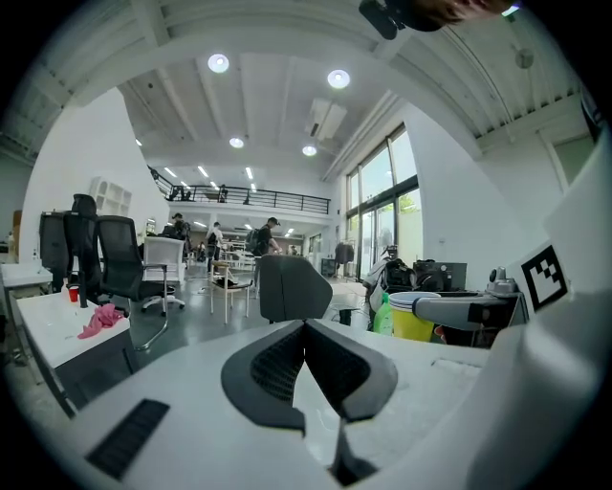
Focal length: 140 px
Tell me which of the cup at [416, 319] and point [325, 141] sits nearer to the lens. The cup at [416, 319].
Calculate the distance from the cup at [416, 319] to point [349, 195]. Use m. Roughly 6.031 metres.
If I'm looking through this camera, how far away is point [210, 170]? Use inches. Roughly 211.0 inches.
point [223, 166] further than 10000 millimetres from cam No.
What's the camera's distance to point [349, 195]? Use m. Roughly 5.536 metres.
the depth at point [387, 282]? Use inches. Roughly 53.1 inches.
